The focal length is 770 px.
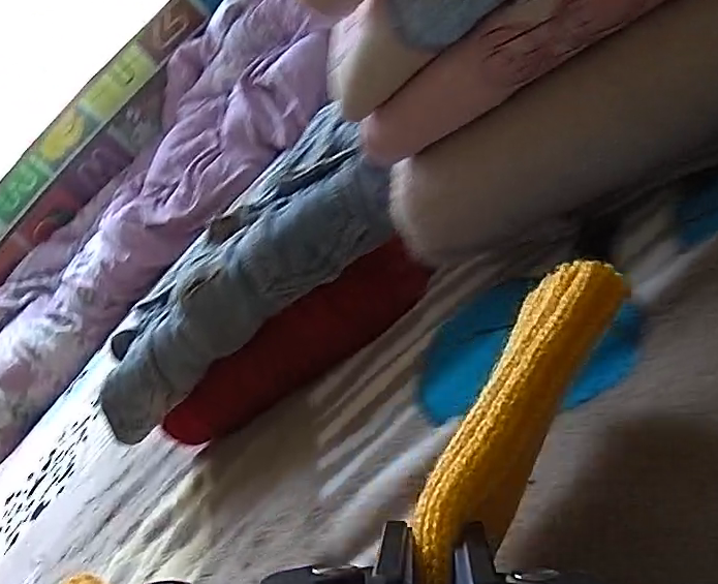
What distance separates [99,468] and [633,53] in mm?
548

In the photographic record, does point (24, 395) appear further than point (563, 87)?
Yes

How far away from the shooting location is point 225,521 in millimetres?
337

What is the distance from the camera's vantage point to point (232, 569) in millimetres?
293

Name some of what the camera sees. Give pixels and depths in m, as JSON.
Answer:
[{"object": "yellow sleeve", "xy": [525, 383], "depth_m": 0.143}]

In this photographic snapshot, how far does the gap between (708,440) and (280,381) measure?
0.287m

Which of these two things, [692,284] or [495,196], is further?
[495,196]

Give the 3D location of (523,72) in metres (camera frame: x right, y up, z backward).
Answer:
(0.056, 0.077, -0.257)

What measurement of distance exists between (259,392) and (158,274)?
3.568 feet

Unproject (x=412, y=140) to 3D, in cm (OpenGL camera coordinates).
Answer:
(2.0, 6.0, -29.9)

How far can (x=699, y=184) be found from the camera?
0.779ft

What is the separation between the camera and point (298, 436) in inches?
13.45

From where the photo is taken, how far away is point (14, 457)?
4.419ft

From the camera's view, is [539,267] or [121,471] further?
[121,471]

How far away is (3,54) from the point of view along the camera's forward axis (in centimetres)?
177.3

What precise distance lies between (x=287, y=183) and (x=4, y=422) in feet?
4.383

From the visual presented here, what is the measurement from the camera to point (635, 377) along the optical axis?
0.623 feet

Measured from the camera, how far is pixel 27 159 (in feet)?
5.720
